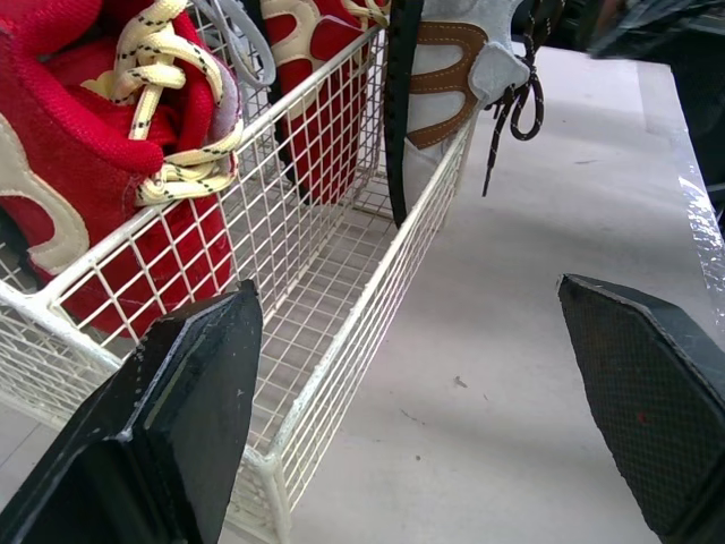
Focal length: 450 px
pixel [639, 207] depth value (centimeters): 38.2
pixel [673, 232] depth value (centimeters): 36.0
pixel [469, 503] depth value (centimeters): 20.8
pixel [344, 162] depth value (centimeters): 30.7
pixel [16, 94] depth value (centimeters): 9.7
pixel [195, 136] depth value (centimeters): 13.2
